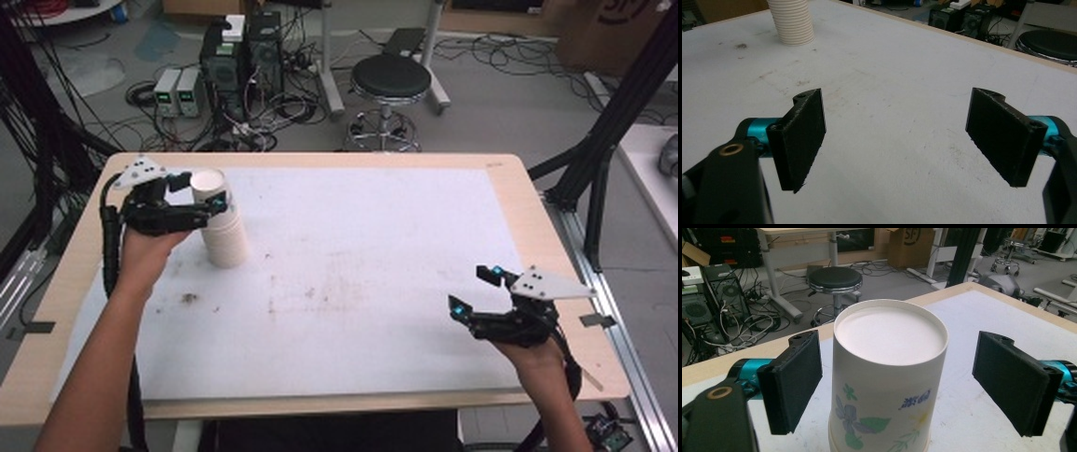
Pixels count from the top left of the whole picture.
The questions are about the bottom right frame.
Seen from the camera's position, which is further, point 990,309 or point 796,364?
point 990,309

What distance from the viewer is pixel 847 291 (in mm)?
1137

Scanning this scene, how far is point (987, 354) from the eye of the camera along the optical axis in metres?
0.094

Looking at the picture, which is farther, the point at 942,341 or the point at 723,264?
the point at 723,264

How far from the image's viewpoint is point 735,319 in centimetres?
136.9

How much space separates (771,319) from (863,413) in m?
1.624

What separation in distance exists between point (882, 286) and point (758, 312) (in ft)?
3.884

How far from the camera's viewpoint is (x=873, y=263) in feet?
8.831

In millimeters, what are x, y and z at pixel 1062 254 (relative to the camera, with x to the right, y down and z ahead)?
(3317, -1544, 3650)

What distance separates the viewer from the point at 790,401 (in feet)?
0.238

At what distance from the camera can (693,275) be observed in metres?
1.143

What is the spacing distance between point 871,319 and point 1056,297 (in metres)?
2.866

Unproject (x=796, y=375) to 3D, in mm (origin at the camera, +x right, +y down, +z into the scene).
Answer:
(-32, 14, 77)

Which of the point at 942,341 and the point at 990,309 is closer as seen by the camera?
the point at 942,341

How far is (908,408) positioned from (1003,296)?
714mm

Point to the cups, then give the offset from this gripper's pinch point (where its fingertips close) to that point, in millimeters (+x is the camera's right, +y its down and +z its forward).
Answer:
(887, 376), offset (-7, 7, -34)

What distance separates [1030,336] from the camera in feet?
1.476

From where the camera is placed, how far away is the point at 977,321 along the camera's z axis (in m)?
0.482
